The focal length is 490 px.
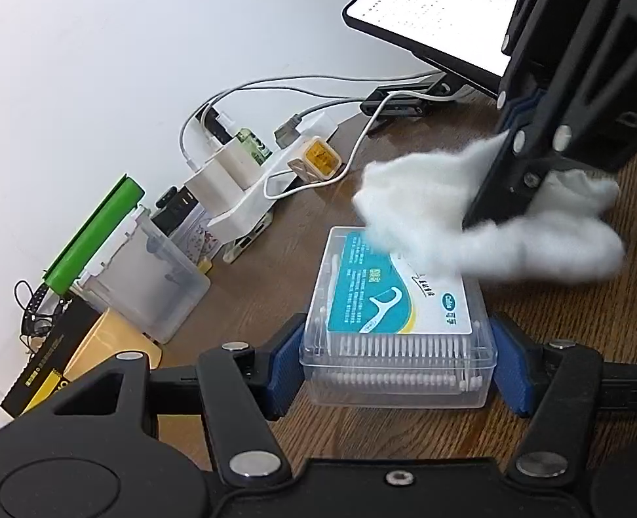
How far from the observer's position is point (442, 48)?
27.0 cm

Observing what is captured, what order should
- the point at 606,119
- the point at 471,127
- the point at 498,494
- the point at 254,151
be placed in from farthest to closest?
the point at 254,151, the point at 471,127, the point at 606,119, the point at 498,494

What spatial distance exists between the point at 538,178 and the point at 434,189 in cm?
3.9

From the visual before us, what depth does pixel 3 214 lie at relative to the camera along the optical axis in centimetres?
59.0

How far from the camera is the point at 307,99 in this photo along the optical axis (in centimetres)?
81.5

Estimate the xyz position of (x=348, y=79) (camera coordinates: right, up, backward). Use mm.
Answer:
(50, 327, -843)

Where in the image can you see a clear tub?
[152,284]

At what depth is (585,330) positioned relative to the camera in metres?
0.136

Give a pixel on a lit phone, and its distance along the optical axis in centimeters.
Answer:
(440,18), 28.1 centimeters

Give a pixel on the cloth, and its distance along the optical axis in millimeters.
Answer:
(503, 250), 152 millimeters

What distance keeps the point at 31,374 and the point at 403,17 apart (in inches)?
22.81

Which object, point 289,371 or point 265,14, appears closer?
point 289,371

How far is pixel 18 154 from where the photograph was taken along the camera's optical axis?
0.596 m

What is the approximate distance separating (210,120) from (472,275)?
2.052 ft

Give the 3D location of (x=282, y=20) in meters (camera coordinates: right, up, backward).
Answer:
(-0.074, 0.416, -0.786)

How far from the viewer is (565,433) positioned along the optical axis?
0.064 meters

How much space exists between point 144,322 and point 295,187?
0.764 ft

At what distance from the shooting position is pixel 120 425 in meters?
0.073

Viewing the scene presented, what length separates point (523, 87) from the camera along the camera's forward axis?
0.152 meters

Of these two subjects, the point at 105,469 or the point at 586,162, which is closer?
the point at 105,469
